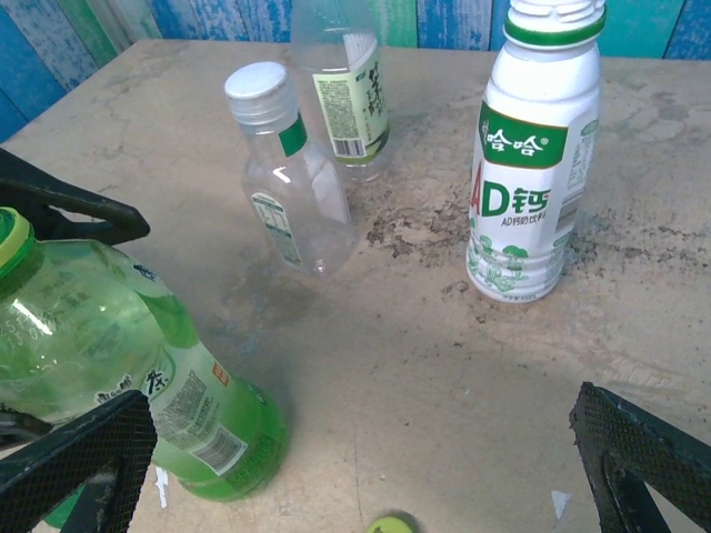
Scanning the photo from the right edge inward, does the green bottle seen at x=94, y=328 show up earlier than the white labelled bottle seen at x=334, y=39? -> No.
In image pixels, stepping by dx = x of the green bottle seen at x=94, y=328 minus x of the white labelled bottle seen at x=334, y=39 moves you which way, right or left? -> Left.
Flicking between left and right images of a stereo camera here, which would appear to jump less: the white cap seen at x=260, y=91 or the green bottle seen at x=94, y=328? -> The white cap.
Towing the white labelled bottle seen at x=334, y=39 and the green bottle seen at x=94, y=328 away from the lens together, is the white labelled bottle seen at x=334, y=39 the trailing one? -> No.
